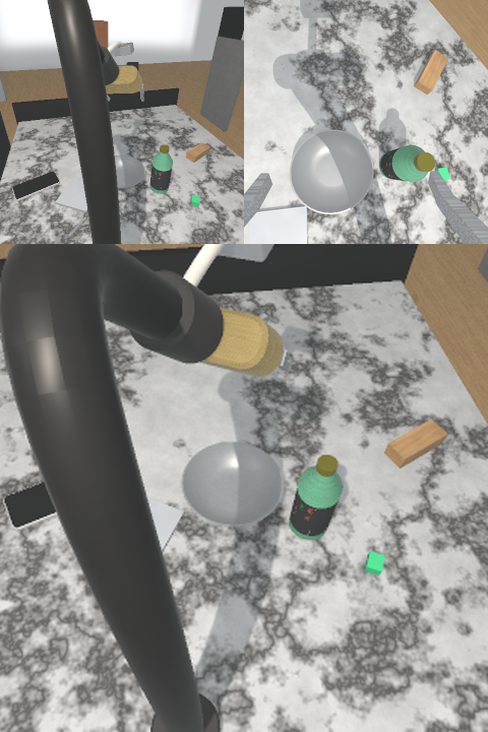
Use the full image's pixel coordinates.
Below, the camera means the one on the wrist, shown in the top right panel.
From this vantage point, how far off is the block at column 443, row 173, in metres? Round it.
The camera is 0.45 metres from the block at column 443, row 173.
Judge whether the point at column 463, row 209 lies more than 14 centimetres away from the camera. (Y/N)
N
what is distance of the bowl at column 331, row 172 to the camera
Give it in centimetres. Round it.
Close to 42 centimetres.
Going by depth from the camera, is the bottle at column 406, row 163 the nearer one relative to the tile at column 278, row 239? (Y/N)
Y
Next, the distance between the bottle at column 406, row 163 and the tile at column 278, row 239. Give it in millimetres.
It's about 299 millimetres.
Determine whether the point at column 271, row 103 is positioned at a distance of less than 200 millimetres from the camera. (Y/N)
N
